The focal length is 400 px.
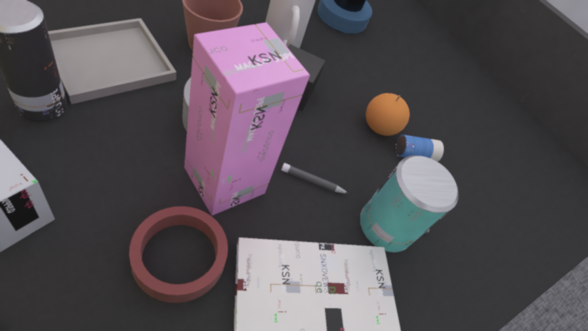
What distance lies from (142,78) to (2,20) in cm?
17.8

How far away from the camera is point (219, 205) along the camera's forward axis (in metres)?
0.451

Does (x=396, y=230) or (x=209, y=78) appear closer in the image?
(x=209, y=78)

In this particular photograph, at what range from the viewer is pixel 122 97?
528 mm

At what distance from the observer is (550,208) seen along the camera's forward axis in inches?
24.35

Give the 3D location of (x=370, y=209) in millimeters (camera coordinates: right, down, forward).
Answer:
(92, 53, 480)

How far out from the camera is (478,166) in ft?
2.072

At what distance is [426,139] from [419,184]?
0.608ft

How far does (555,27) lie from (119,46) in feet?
2.356

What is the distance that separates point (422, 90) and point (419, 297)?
386mm

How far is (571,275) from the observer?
5.535ft

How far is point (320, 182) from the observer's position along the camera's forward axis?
51.9 centimetres

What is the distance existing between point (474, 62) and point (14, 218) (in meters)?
0.814

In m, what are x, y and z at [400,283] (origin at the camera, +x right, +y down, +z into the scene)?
(0.127, 0.141, 0.474)

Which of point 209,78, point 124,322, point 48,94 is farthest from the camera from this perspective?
point 48,94

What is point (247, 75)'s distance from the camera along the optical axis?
1.059ft

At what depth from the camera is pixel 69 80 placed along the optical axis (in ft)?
1.698

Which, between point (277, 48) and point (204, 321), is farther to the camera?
point (204, 321)

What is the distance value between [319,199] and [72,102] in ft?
1.102

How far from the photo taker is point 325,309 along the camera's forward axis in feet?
1.361

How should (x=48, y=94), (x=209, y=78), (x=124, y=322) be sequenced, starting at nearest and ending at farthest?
(x=209, y=78) → (x=124, y=322) → (x=48, y=94)

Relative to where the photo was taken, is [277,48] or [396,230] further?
[396,230]

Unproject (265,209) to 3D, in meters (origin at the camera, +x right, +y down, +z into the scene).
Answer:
(-0.035, 0.054, 0.485)
